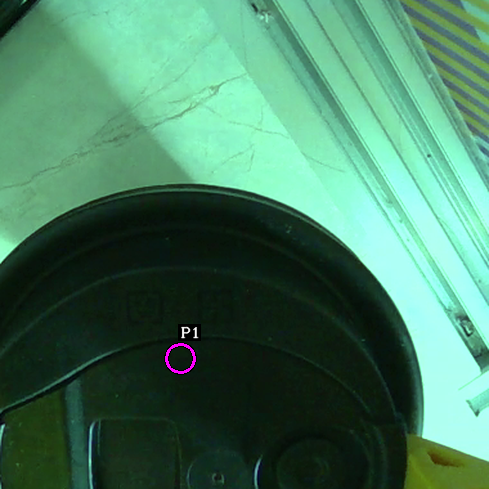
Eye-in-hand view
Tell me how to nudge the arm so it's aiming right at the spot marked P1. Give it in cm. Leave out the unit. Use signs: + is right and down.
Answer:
[+0.0, -2.8]
